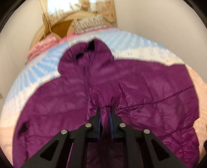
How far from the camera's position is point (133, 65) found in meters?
0.217

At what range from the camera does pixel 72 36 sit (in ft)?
2.999

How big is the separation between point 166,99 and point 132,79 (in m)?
0.095

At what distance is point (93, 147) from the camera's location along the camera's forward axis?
91 millimetres

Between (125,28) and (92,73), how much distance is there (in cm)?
181.0

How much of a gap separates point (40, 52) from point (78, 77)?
1.105 m

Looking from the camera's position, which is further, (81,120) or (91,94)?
(91,94)

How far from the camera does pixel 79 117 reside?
0.140 m

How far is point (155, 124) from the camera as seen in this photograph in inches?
4.18

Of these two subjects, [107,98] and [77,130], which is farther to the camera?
[107,98]

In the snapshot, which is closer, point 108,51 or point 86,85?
point 86,85

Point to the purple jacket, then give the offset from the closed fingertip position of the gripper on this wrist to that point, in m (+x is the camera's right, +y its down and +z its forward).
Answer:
(142, 100), offset (0.074, -0.011, 0.007)

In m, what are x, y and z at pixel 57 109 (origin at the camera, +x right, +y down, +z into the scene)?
(-0.108, 0.049, 0.157)

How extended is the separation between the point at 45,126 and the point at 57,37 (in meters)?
1.587

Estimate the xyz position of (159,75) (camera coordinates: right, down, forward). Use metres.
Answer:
(0.151, -0.037, 0.176)

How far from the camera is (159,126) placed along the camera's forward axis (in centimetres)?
10.3

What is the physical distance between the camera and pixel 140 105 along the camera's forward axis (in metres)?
0.134

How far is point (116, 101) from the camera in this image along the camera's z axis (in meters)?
0.141
